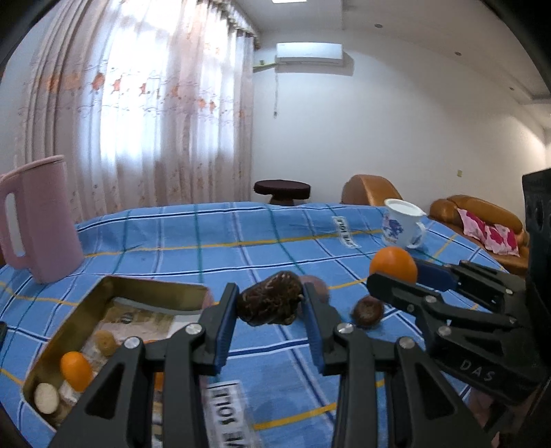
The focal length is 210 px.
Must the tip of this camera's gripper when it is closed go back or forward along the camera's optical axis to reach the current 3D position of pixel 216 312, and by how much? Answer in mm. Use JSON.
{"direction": "back", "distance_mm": 41}

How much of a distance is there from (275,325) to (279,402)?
95 mm

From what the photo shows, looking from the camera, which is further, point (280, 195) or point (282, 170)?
point (282, 170)

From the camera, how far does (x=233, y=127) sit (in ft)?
6.471

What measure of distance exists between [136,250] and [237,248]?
0.198m

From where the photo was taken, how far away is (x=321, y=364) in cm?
6.7

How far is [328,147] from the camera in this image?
230.1cm

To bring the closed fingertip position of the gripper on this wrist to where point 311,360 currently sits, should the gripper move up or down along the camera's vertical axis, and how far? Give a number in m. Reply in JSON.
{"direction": "down", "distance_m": 0.086}

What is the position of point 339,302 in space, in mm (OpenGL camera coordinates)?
(94, -89, -262)

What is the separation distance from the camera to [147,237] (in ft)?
1.200

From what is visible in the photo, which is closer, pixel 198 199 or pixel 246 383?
pixel 246 383

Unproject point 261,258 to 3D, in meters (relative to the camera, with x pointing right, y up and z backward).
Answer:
(-0.013, -0.040, -0.361)

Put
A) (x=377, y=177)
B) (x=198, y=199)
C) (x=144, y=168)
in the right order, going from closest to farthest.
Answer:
1. (x=144, y=168)
2. (x=377, y=177)
3. (x=198, y=199)

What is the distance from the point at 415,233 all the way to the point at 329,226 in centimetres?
20.3

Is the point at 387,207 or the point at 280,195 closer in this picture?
the point at 387,207

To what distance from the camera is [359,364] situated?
5.6cm

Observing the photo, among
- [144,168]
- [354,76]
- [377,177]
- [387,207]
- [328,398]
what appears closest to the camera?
[328,398]

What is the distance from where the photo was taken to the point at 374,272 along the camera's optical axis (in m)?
0.130

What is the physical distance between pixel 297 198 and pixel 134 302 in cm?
203.0

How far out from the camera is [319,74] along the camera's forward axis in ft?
6.434

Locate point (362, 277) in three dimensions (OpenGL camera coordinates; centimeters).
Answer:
(15.0, -6.8, -31.3)

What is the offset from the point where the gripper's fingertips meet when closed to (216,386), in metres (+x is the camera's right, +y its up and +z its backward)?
(-0.046, -0.096, -0.015)

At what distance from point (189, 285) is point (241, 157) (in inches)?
90.13

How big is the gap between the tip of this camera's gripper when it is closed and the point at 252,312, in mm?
32

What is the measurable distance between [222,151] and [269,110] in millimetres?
918

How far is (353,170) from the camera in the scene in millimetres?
2320

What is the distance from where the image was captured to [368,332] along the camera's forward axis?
20.7 cm
